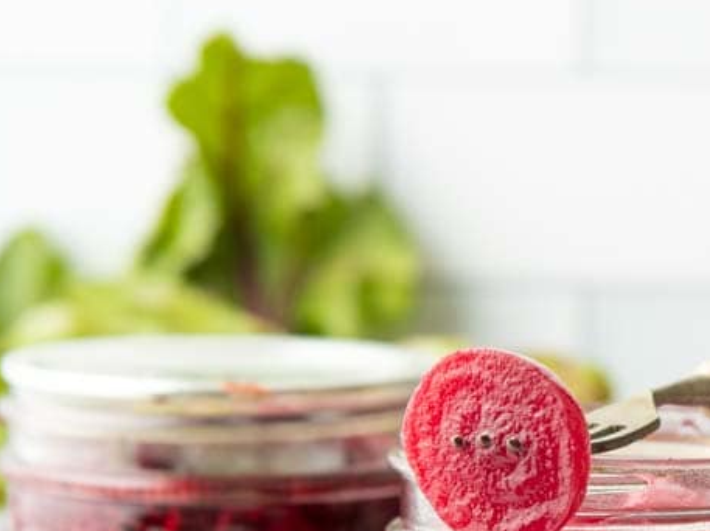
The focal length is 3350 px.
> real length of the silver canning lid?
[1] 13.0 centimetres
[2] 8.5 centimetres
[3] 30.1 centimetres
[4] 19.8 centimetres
2
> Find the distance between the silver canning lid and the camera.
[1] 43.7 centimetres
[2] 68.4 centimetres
2
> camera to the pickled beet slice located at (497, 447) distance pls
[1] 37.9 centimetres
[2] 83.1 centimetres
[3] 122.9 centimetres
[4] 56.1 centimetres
4
